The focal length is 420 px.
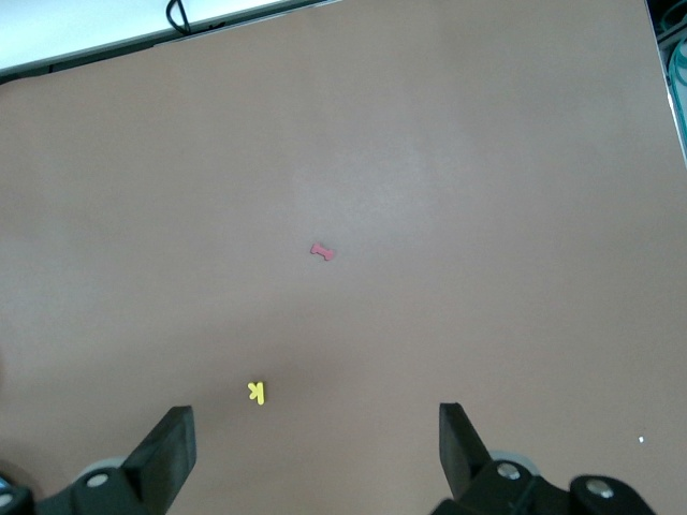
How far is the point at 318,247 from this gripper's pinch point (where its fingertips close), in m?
0.48

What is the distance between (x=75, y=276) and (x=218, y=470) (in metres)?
0.36

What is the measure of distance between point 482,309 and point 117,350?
562 mm

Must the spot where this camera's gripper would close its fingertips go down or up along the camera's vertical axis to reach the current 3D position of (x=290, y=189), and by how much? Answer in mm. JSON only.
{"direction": "up", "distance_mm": 165}

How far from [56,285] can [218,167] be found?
0.977 ft

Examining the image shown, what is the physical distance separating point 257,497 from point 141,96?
0.64m

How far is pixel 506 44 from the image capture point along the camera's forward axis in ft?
2.08

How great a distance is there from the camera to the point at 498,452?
25.52 inches

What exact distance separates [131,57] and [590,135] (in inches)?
27.98

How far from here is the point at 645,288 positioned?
66.5cm

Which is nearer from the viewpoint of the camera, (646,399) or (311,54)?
(311,54)

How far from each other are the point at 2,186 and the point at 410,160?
1.977 ft

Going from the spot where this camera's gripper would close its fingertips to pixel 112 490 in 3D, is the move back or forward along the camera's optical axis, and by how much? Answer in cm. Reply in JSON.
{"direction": "back", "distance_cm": 6.4}

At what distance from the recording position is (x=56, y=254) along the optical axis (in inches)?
23.99

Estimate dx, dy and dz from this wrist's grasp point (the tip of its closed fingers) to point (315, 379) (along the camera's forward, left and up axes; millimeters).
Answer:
(478, 37, -126)

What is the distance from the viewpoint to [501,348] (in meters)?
0.66

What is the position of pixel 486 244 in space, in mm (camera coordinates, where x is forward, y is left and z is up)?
(648, -219, 24)

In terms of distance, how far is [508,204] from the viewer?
2.122ft

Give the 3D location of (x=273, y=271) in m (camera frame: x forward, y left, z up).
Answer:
(0.632, 0.111, -0.019)

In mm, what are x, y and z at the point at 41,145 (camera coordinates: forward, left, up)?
(603, 447, 167)

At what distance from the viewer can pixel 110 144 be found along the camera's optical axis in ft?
2.00

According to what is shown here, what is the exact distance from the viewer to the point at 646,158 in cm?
65.6

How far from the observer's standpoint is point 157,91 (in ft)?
2.00
